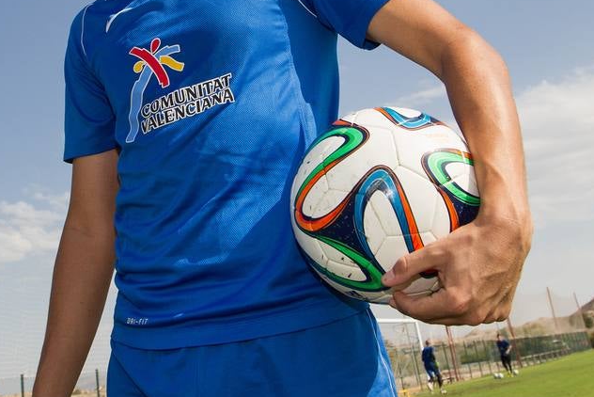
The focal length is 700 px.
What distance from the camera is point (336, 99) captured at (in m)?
1.97

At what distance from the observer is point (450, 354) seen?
39.5 meters

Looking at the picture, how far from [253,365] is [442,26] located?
33.6 inches

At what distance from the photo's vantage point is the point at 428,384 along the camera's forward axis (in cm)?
3314

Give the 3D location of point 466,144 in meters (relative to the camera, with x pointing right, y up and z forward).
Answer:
(0.35, 0.11, 1.44)

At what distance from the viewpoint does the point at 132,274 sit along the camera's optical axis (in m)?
1.88

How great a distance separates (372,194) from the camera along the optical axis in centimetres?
158

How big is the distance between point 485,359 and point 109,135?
4370 centimetres

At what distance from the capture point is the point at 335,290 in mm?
1640

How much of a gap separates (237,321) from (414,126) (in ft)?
2.03

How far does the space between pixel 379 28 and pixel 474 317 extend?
0.78 meters

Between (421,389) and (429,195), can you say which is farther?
(421,389)

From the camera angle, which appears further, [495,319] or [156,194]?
[156,194]

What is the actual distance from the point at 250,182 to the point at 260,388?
0.47m

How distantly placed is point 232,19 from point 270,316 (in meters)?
0.75

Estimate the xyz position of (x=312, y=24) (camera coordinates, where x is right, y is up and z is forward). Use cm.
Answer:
(4, 47, 183)

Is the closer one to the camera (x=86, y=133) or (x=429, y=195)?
(x=429, y=195)

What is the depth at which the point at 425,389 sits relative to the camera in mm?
31147

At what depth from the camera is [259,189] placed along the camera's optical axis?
170 centimetres

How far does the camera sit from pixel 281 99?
1755 mm

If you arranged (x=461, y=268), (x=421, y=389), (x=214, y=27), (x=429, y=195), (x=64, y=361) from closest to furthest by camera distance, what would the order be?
1. (x=461, y=268)
2. (x=429, y=195)
3. (x=214, y=27)
4. (x=64, y=361)
5. (x=421, y=389)

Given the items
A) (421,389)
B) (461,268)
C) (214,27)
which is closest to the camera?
(461,268)

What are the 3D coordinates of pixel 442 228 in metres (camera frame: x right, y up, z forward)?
(0.31, -0.06, 1.48)
